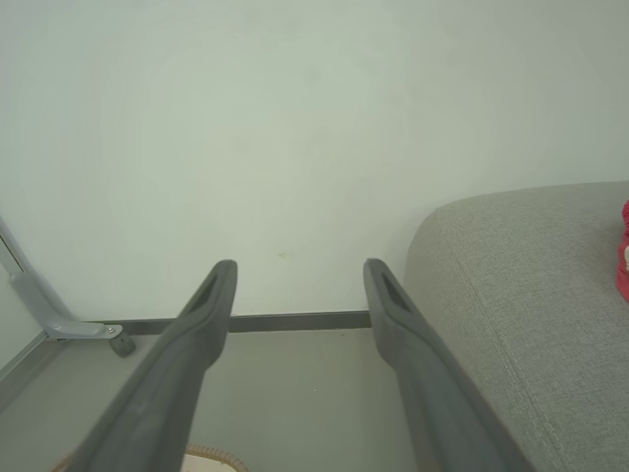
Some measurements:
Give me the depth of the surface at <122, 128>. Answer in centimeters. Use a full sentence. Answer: From the viewpoint of this photo, the surface at <122, 128> is 59.4 cm away.
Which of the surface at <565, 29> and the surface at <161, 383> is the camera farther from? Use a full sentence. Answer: Of the surface at <565, 29> and the surface at <161, 383>, the camera is farther from the surface at <565, 29>.
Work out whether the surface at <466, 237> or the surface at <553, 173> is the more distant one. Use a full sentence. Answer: In this photo, of the surface at <466, 237> and the surface at <553, 173>, the more distant one is the surface at <553, 173>.
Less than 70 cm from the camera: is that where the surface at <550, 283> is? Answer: yes
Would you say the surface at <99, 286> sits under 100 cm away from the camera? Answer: yes
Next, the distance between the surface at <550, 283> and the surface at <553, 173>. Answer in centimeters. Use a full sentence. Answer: Measured point to point, the surface at <550, 283> and the surface at <553, 173> are 34.1 cm apart.
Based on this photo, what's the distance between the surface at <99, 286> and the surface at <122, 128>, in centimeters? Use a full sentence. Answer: Going straight from the surface at <99, 286> to the surface at <122, 128> covers 40.9 cm.
